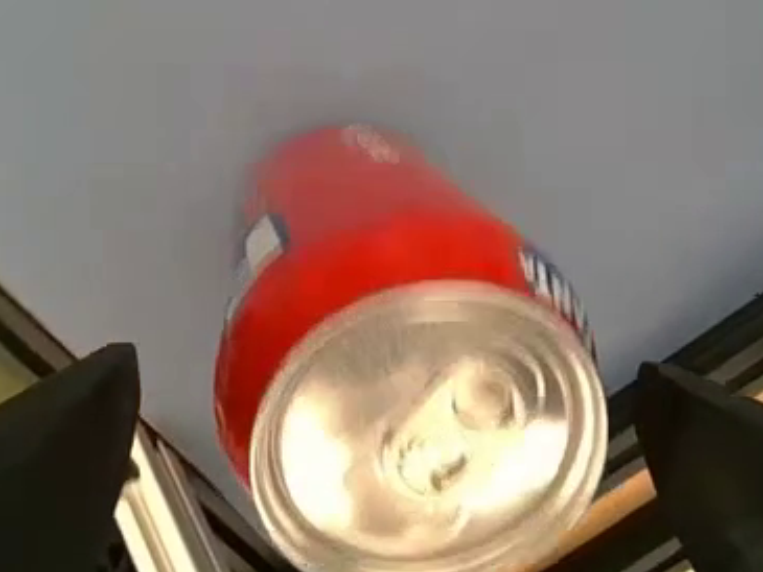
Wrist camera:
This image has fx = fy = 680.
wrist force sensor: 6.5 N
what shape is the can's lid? round, like a disc
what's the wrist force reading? The wrist force sensor reads 6.5 N.
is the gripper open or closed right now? The gripper is open, with its two fingers well apart.
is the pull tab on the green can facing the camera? The can is red, not green, and its pull tab does face the camera.
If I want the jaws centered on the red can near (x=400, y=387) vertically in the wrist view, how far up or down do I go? 0.005 meters up
